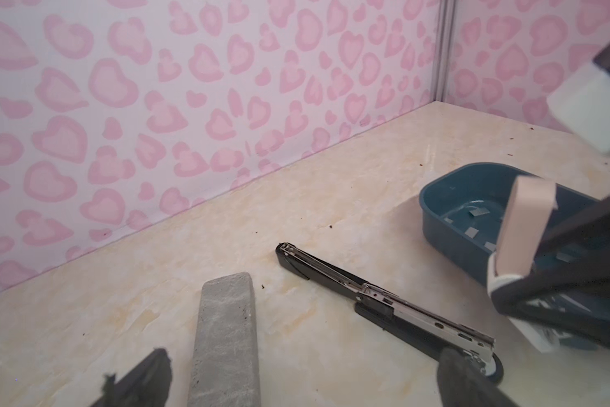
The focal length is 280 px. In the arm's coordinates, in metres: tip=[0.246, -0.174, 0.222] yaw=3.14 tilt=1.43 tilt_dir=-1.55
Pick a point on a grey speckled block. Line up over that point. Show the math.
Grey speckled block: at (225, 401)
Spot straight below the gripper: below the image
Offset right in the image ≈ -0.097 m
Offset up in the image ≈ 0.067 m
Image right, in the arm's axes = (cos(yaw), sin(yaw)) = (cos(3.14), sin(3.14)) = (-1.000, 0.002)
Image up, in the arm's axes = (-sin(yaw), cos(yaw)) = (-0.002, -1.000)
Move = offset right × image right + offset up × image up = -0.097 × (-1.000, 0.002) + 0.067 × (-0.002, -1.000) = (0.097, -0.067) m
Target = tip + move = (0.246, -0.174) + (0.097, -0.067) = (0.343, -0.241) m
Distance to move = √(0.097² + (-0.067)²) = 0.118 m
Lined up before the move (within 0.02 m)? 0.118 ≥ 0.02, so no
